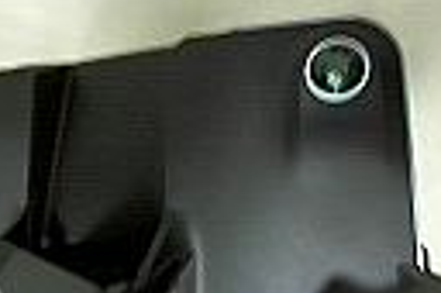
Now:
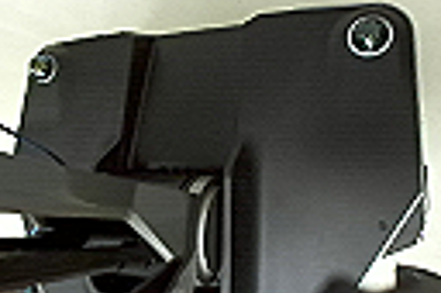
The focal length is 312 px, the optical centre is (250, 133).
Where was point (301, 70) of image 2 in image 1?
[244, 120]
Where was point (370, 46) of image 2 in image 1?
[336, 86]
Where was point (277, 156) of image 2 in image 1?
[216, 246]
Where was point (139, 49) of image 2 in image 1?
[48, 86]
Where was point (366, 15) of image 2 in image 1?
[332, 36]
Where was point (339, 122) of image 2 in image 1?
[299, 196]
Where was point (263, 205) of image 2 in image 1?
out of view
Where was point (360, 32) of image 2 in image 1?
[321, 66]
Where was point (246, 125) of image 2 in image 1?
[173, 201]
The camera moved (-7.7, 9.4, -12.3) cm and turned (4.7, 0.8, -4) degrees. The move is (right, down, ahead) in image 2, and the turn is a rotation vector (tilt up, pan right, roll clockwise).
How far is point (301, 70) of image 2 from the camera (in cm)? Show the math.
Same point in image 1: (244, 120)
Lens distortion: small
Corrected for the turn = (244, 120) rotated by (-4.7, -0.8, 4) degrees = (240, 145)
Parallax in y = 145 − 70 = 75 px
Pixels from centre = 145 − 133 = 12 px
Depth = (focal length × move down − pixels from centre × move ahead) / parallax = (312 × 9.4 − 12 × (-12.3)) / 75 = (2932.8 − (-147.6)) / 75 = 3080.4 / 75 = 41.1 cm
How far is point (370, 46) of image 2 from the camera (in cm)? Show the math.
Same point in image 1: (336, 86)
Lens distortion: small
Corrected for the turn = (336, 86) rotated by (-4.7, -0.8, 4) degrees = (333, 118)
Parallax in y = 118 − 46 = 72 px
Pixels from centre = 118 − 133 = -15 px
Depth = (focal length × move down − pixels from centre × move ahead) / parallax = (312 × 9.4 − (-15) × (-12.3)) / 72 = (2932.8 − 184.5) / 72 = 2748.3 / 72 = 38.2 cm
